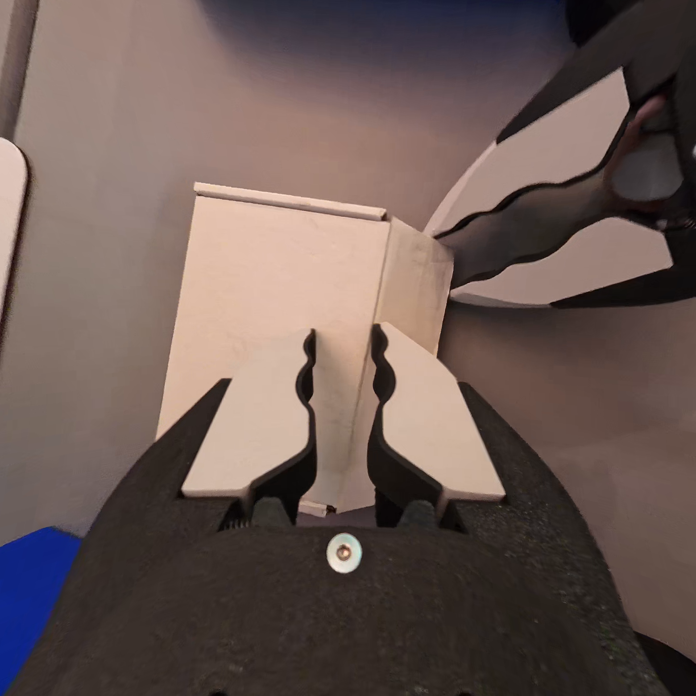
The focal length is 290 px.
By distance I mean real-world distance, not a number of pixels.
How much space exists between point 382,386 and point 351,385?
44 millimetres

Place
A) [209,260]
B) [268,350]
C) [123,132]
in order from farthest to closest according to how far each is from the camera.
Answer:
[123,132]
[209,260]
[268,350]

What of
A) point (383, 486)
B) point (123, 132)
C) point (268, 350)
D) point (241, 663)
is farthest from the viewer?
point (123, 132)

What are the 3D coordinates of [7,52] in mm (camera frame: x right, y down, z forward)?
(-270, -234, 232)

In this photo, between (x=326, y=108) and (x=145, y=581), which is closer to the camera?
(x=145, y=581)

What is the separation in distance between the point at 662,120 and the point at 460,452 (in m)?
0.131

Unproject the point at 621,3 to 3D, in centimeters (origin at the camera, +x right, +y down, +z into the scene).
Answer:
(14.6, -18.4, 15.6)

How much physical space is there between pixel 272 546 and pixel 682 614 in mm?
276

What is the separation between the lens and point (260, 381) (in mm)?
92

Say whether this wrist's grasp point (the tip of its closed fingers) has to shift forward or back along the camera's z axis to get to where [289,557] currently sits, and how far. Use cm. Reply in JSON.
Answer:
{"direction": "back", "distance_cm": 9.5}

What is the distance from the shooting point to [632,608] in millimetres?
177

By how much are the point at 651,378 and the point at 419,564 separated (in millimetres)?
213

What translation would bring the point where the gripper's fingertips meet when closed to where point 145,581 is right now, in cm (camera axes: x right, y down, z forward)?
(-3.1, 4.5, -9.8)

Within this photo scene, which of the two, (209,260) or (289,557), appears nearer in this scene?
(289,557)

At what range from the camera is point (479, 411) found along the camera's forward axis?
0.083m

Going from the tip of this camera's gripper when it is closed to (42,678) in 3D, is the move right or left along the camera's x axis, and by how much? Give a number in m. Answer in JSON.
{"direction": "left", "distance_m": 0.040}

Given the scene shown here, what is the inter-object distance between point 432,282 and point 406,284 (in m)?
0.022

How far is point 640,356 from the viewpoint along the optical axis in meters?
0.176

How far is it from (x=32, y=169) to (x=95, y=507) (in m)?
0.269

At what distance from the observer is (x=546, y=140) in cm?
11.7

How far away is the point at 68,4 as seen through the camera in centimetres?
22.4

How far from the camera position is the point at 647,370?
175mm

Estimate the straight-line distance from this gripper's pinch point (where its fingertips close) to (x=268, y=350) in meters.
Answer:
0.047

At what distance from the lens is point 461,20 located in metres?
0.186

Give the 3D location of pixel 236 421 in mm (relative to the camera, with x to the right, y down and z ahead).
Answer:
(-30, 20, 78)

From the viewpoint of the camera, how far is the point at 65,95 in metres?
0.225

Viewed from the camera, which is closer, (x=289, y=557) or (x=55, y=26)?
(x=289, y=557)
